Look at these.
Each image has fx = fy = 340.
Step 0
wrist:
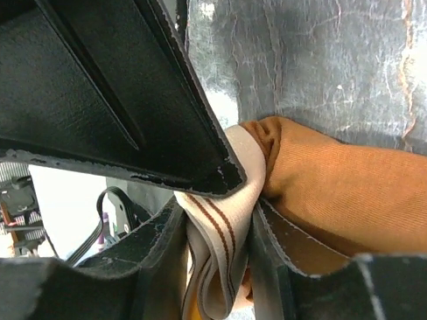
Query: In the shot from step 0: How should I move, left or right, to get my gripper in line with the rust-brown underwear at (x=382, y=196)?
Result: I'd say right.
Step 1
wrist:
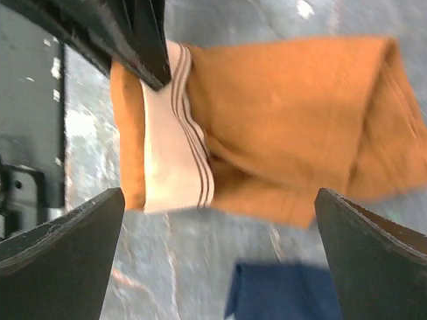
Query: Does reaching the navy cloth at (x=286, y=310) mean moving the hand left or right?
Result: From what I can see, right.
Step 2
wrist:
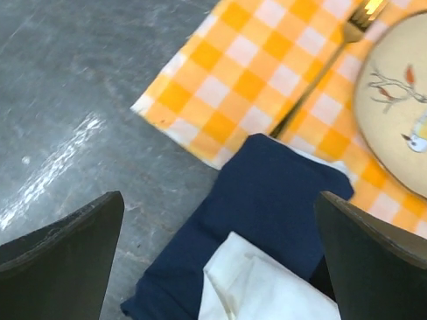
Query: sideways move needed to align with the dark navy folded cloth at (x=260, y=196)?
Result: 3.4 cm to the right, more or less.
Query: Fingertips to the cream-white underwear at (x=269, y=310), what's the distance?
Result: 15.7 cm from the fingertips.
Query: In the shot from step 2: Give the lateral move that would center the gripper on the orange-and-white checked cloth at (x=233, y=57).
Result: 1.4 cm to the right, roughly.
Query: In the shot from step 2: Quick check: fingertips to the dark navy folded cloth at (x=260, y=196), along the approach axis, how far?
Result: About 8.0 cm.
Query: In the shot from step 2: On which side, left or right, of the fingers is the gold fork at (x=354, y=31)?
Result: The gold fork at (x=354, y=31)? right.
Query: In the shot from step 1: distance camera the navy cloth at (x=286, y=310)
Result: I'd say 19.0 cm.
